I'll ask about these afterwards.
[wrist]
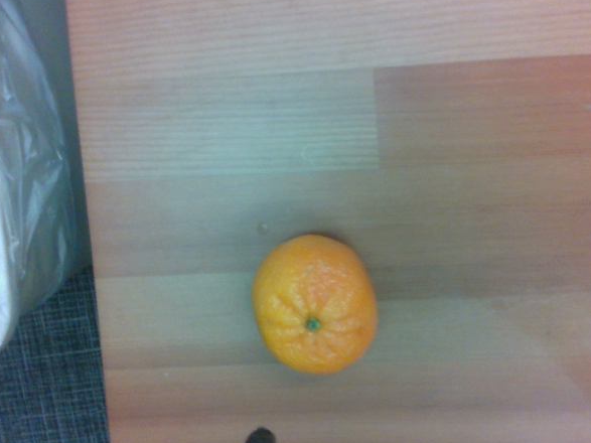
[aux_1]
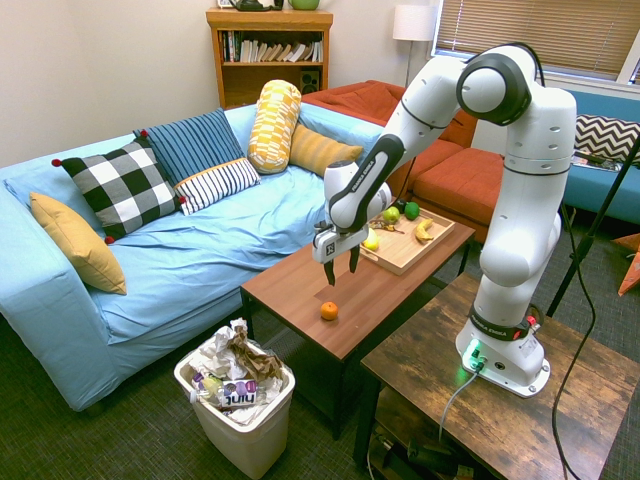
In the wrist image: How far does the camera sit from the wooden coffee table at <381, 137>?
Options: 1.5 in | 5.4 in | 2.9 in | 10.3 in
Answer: 10.3 in
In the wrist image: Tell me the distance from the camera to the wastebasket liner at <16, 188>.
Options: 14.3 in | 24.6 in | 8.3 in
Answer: 14.3 in
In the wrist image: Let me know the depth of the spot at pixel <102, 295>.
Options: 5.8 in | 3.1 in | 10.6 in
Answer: 10.6 in
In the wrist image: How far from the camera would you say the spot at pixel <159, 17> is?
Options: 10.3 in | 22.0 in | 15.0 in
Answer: 10.3 in
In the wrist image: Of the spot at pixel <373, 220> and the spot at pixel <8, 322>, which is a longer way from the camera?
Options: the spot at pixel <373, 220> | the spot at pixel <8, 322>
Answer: the spot at pixel <8, 322>
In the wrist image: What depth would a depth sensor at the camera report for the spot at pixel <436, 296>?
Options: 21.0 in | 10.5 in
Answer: 10.5 in
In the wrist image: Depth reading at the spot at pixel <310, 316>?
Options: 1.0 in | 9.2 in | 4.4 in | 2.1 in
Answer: 9.2 in
